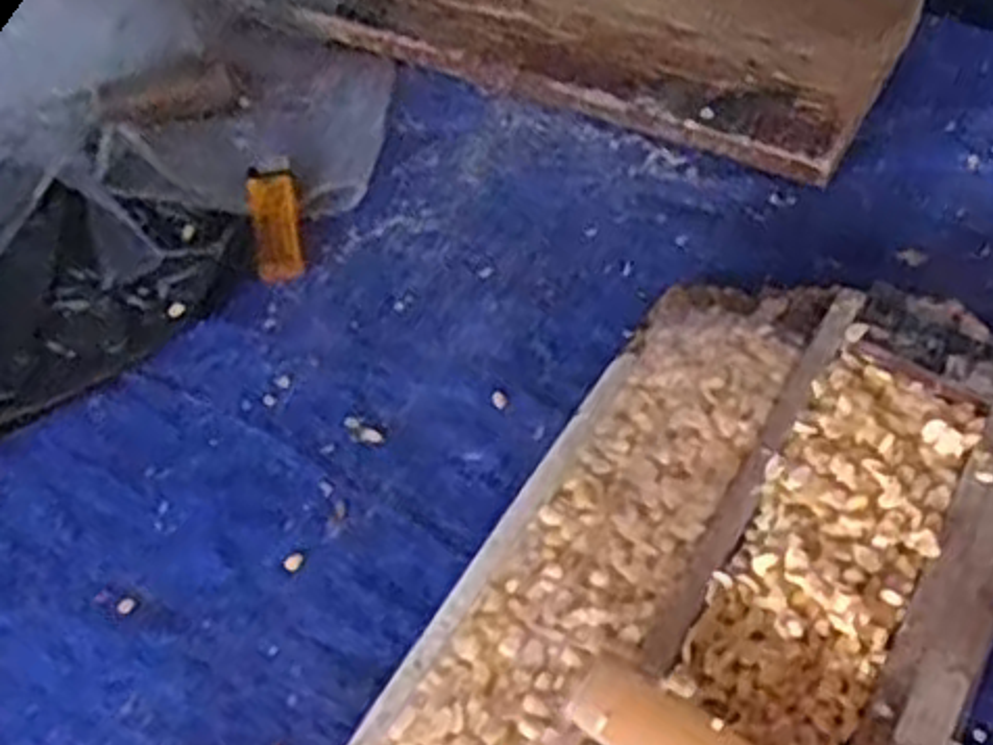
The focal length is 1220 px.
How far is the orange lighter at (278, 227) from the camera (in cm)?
63.3
